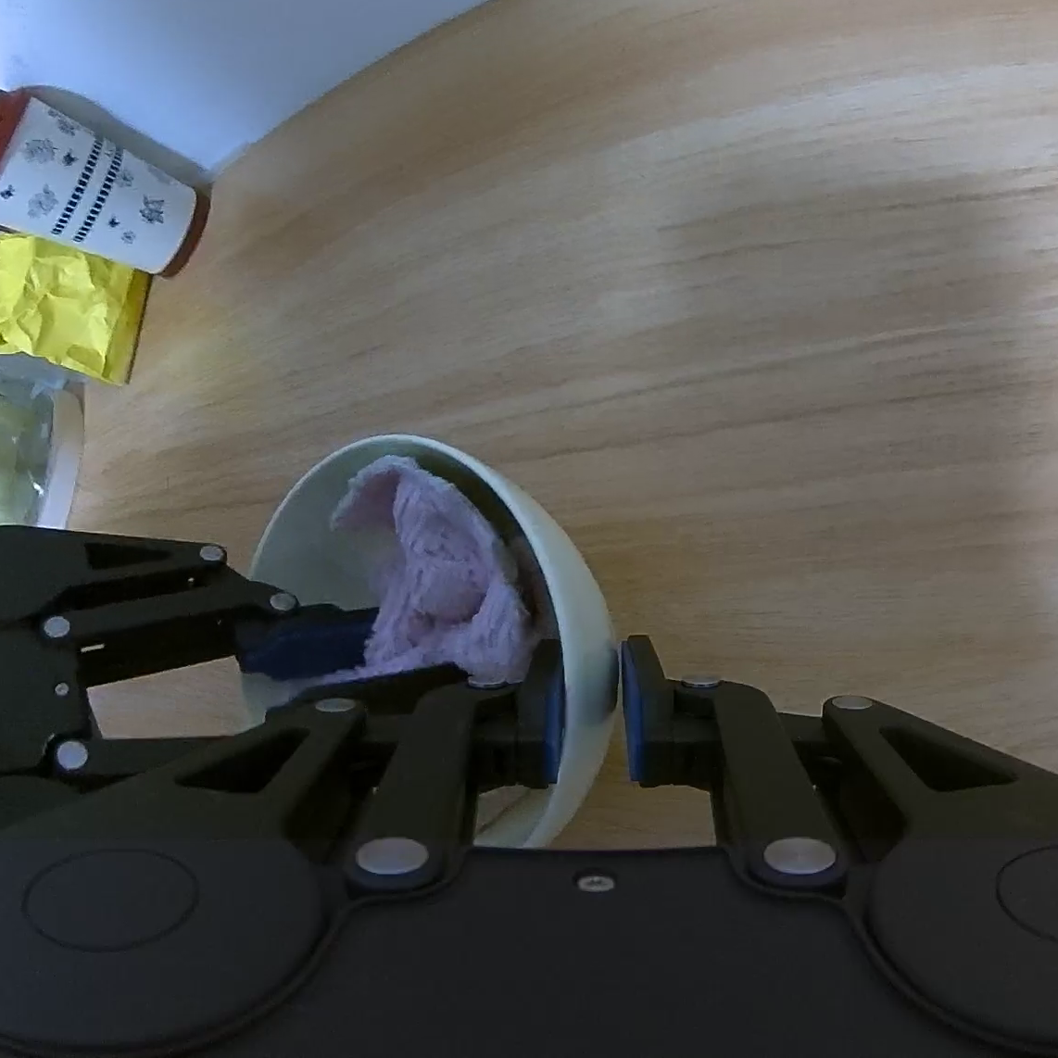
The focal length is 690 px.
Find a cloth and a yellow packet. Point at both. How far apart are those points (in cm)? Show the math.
Cloth: pixel (447, 596), depth ≈ 15.4 cm
Yellow packet: pixel (31, 295), depth ≈ 33.5 cm
Offset in the image plane ≈ 39.0 cm
Depth offset = 33.5 - 15.4 = 18.1 cm
Total distance = sqrt(offset in the image plane^2 + depth offset^2) = sqrt(39.0^2 + 18.1^2) = 43.0 cm
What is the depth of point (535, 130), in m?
0.25
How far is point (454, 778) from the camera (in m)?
0.07
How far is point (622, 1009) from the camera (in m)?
0.04
